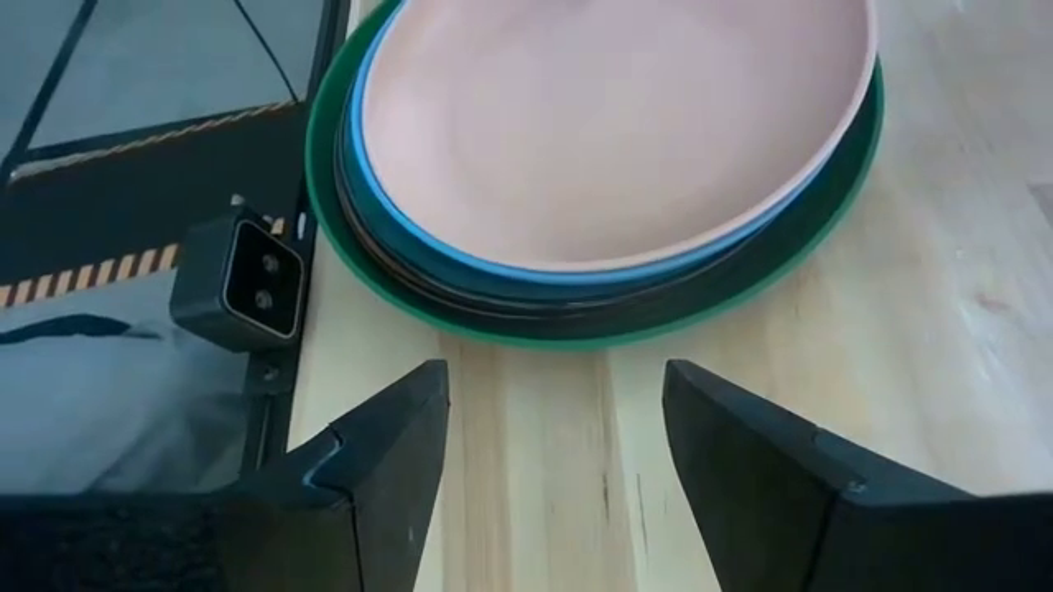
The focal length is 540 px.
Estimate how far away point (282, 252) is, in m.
0.240
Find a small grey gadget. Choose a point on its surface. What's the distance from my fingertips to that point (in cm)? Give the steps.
Where the fingertips would meet: at (576, 381), depth: about 10.9 cm
Small grey gadget: at (239, 280), depth: about 21.2 cm
Ahead = object depth - fingertip depth = 21.2 - 10.9 = 10.3 cm
Right of the fingertips: about -12.4 cm
Down from the fingertips: about -2.3 cm
Total distance = sqrt(ahead^2 + right^2 + down^2) = sqrt(10.3^2 + (-12.4)^2 + (-2.3)^2) = 16.3 cm
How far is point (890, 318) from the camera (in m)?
0.203
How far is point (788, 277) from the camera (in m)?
0.218
